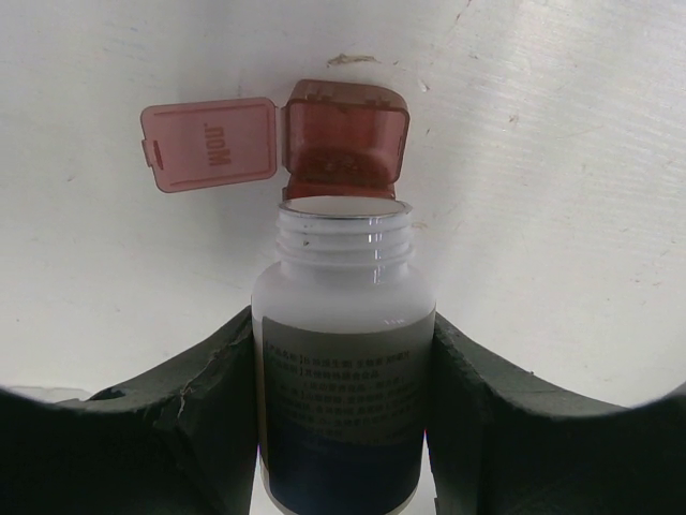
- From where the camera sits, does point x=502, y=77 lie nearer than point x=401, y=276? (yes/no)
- No
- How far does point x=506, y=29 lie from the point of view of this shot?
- 5.1 in
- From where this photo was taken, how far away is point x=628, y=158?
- 6.1 in
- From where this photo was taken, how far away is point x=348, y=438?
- 4.1 in
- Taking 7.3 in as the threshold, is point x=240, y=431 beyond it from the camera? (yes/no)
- No
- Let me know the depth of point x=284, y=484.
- 4.4 in
